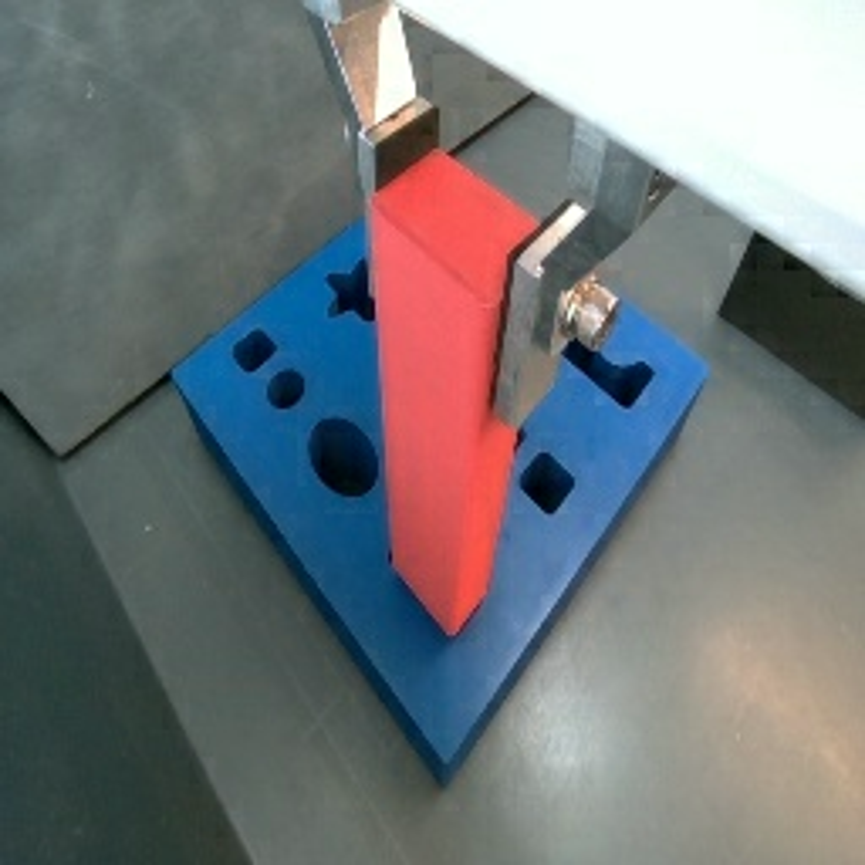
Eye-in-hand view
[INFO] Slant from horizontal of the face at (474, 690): 2 degrees
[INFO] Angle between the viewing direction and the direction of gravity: 37 degrees
